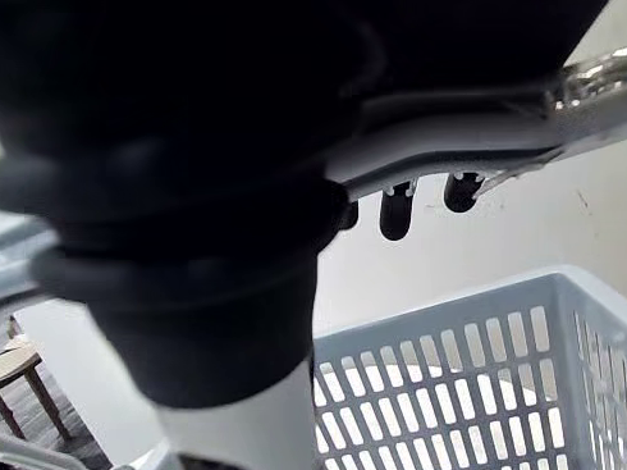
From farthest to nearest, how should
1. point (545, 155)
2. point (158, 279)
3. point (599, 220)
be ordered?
point (599, 220), point (545, 155), point (158, 279)

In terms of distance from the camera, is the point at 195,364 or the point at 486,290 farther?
the point at 486,290

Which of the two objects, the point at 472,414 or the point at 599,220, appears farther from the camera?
the point at 599,220

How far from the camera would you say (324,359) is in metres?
0.286

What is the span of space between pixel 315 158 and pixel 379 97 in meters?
0.023

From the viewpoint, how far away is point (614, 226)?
41.8 cm

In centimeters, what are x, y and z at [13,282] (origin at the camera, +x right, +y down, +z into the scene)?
(-8.2, 1.3, 11.1)

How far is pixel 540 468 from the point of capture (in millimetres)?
285

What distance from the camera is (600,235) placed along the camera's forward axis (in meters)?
0.426

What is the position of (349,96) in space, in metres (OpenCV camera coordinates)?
(0.007, -0.027, 0.076)

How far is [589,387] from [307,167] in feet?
0.799

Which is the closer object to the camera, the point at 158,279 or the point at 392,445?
the point at 158,279

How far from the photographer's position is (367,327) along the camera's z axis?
10.97 inches

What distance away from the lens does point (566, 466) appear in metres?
0.279

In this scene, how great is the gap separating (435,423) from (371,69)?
0.304 meters

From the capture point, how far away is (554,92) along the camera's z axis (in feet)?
0.300

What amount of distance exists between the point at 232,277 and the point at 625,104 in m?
0.102

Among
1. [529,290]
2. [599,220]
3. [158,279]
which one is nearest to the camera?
[158,279]

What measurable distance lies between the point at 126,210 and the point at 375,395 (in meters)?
0.272

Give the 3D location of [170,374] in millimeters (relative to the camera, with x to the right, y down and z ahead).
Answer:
(-26, 26, 73)

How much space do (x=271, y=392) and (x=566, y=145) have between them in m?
0.093

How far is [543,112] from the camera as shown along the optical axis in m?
0.092

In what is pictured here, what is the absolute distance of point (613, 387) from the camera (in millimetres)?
185
